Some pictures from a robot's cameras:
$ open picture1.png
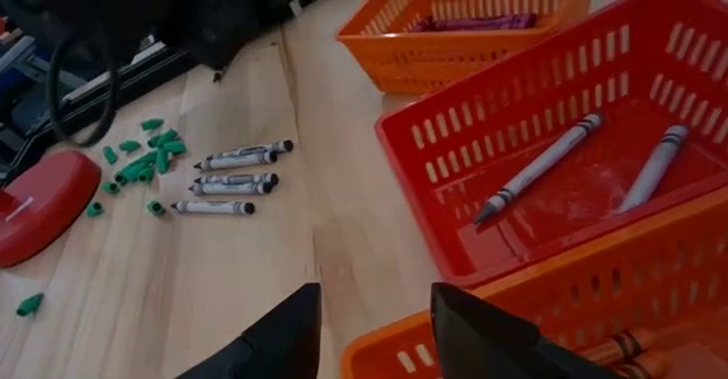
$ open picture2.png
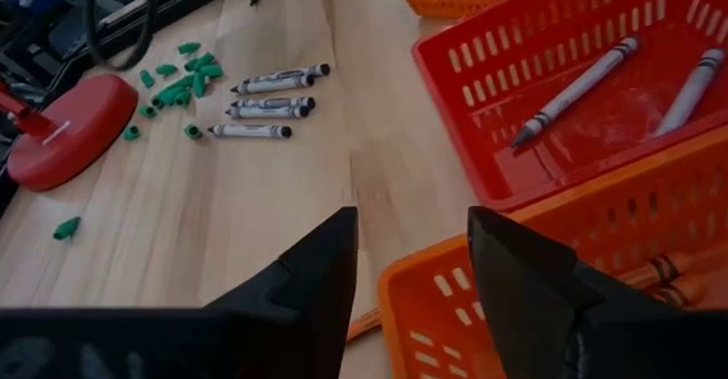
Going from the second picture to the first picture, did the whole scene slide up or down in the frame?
down

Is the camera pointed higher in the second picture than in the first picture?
no

